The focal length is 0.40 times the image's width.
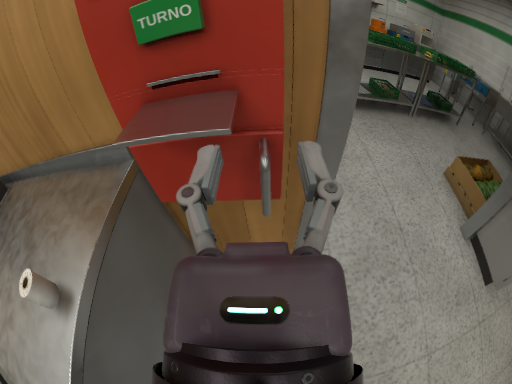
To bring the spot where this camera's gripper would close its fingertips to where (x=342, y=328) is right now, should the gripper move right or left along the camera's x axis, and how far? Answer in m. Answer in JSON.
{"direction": "right", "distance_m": 0.022}

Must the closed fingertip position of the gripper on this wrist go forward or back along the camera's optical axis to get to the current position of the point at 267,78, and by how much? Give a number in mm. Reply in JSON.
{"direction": "forward", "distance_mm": 76}

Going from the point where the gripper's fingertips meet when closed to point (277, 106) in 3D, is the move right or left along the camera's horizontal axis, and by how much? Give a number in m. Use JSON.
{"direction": "right", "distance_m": 0.023}

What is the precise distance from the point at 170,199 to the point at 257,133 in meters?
0.207

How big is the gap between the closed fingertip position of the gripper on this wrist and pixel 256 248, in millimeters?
64

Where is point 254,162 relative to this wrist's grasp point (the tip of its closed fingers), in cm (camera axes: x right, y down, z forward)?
(-0.4, -2.2, 16.2)

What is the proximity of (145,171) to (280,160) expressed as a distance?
209 mm

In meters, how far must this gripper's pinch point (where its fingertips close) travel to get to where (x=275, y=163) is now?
0.166

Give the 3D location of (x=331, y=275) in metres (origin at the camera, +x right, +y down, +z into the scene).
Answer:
(0.022, 0.024, 0.054)

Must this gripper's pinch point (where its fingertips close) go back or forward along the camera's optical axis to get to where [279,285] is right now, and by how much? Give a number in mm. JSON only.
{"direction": "back", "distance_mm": 65}

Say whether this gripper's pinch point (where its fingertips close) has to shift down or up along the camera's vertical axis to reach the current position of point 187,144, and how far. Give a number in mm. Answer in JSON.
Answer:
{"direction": "up", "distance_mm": 44}

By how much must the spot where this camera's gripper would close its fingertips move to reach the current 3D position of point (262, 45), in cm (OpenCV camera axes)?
(0.4, -12.5, 4.7)

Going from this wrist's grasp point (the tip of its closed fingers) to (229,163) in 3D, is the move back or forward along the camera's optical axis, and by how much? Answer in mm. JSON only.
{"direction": "forward", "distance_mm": 163}

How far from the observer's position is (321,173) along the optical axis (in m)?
0.098

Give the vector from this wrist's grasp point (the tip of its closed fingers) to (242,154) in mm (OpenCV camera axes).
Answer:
(-20, -32, 150)

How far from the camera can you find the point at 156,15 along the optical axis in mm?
125

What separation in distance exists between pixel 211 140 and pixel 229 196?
116mm

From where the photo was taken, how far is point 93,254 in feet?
1.003

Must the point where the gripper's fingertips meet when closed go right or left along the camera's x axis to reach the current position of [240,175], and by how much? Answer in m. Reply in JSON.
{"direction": "left", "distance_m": 0.025}

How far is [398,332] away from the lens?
80.2 centimetres
